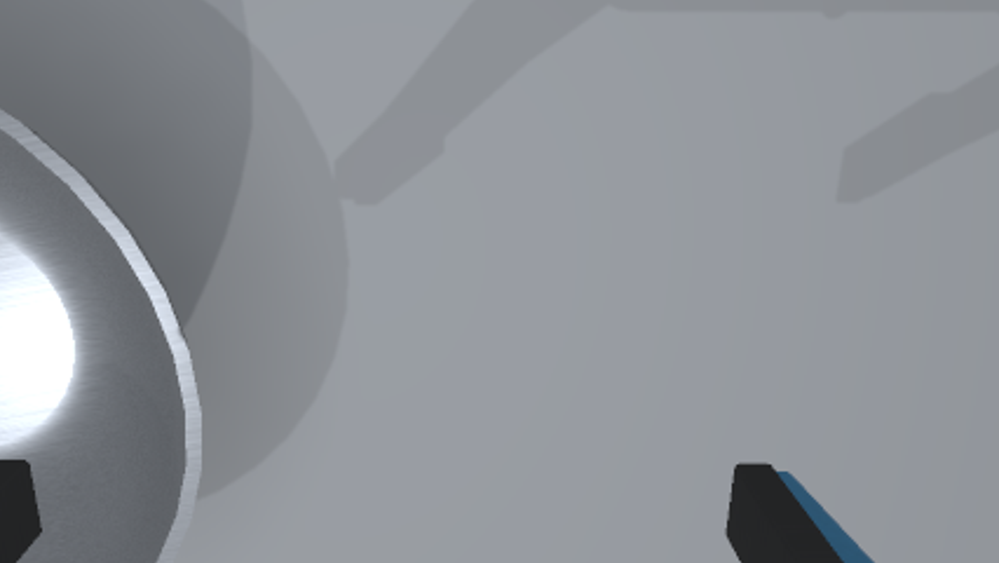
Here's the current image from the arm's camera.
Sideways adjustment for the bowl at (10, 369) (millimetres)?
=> Left 96 mm
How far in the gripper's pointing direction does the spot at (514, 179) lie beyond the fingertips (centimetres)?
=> 7.9 cm
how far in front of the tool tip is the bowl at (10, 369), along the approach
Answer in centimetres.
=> 7.3 cm
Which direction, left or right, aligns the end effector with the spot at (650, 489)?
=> Right
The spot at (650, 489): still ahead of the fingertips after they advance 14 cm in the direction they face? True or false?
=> False
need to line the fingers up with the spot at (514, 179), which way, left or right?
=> Right
